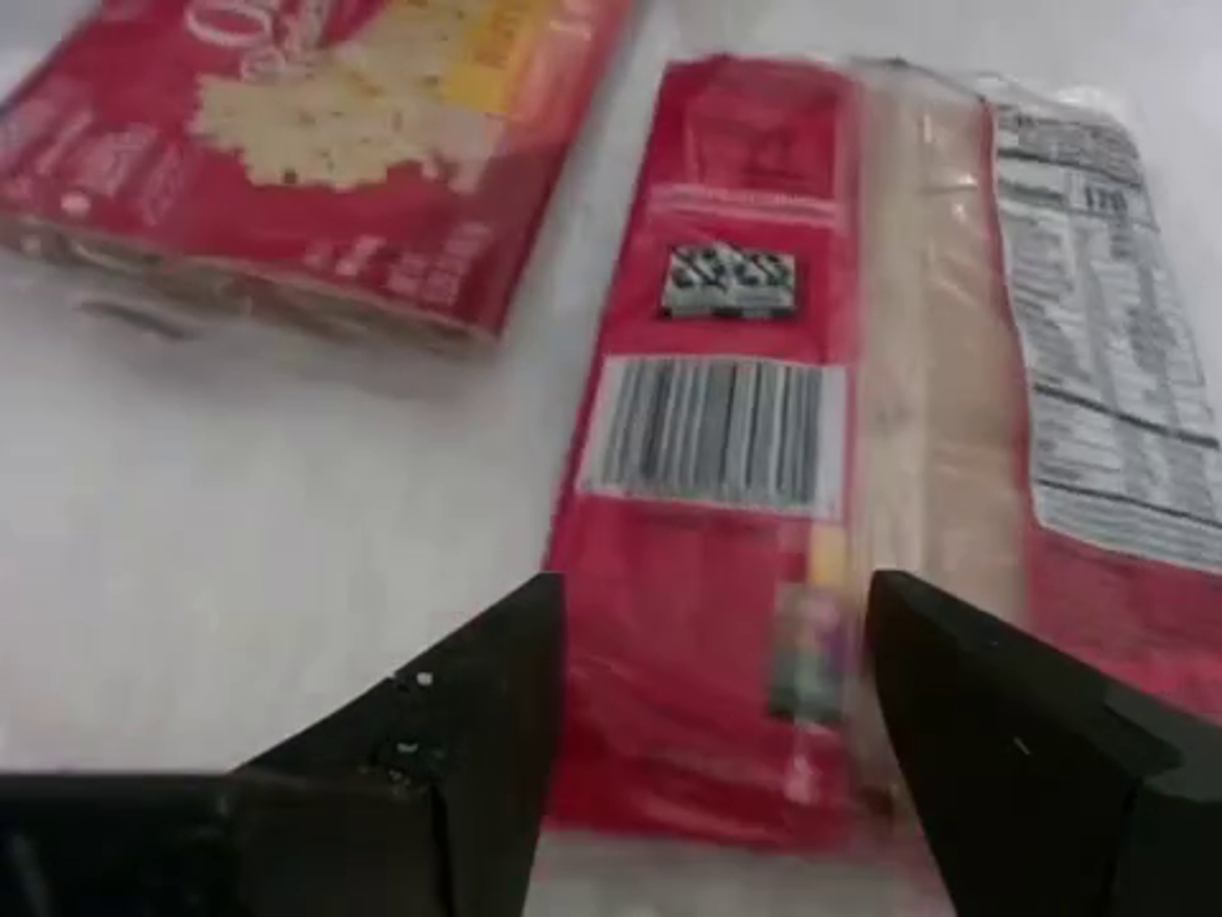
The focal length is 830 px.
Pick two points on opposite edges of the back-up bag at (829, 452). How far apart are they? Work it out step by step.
Actual size ≈ 10.3 cm
Edges: (570, 455), (1219, 448)
Size in the image = √((1219 - 570)² + (455 - 448)²) = 649 px
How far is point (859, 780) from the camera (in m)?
0.097
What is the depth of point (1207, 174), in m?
0.180
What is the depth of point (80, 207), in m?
0.134
